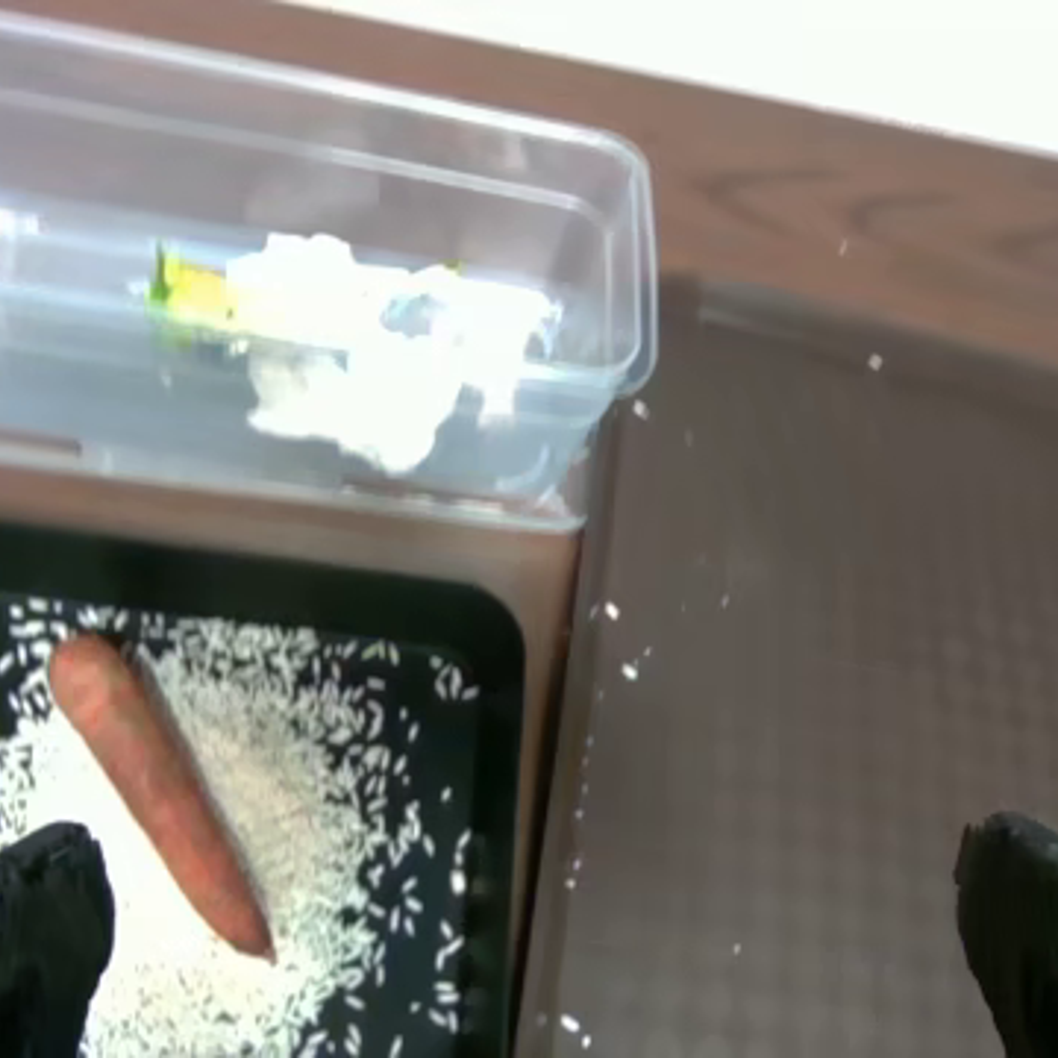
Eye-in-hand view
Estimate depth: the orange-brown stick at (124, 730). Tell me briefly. From the lens, the orange-brown stick at (124, 730) is about 31 cm away.
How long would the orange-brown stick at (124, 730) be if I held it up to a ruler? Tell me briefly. The estimate for the length of the orange-brown stick at (124, 730) is 12 cm.
